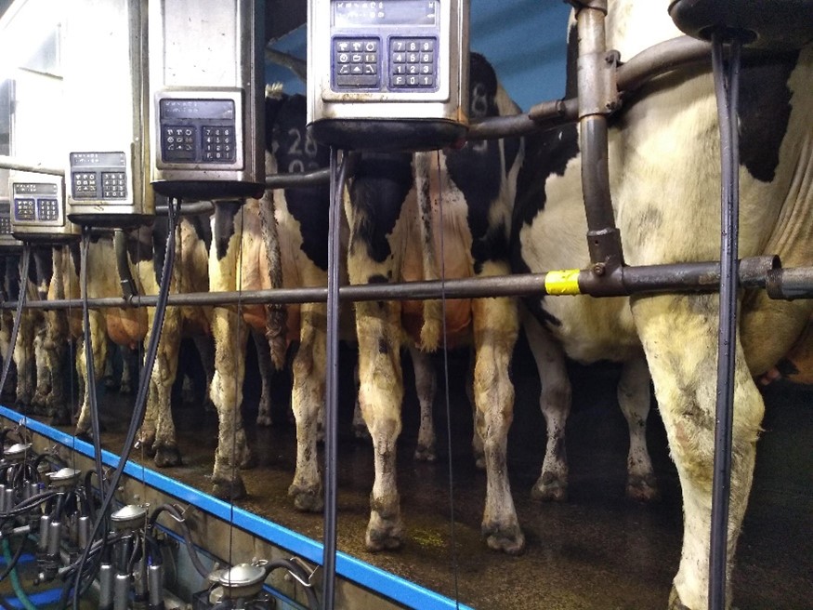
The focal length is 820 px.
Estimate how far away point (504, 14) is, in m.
3.611
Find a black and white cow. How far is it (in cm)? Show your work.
Position in the image: (415, 251)
Edges: (397, 545), (475, 54)
Apparent span = sqrt((475 - 397)**2 + (545 - 54)**2) = 497 px
Real span ~ 154.3 cm
Distance from the camera = focal length * real span / apparent span = 820 * 154.3 / 497 = 254.6 cm
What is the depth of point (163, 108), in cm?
223.8
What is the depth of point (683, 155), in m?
1.719
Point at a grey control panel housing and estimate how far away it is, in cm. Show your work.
Position in the image: (39, 208)
Edges: (18, 171), (59, 242)
Apparent span = sqrt((59 - 18)**2 + (242 - 171)**2) = 82 px
Real span ~ 35.9 cm
Distance from the camera = focal length * real span / apparent span = 820 * 35.9 / 82 = 359.0 cm
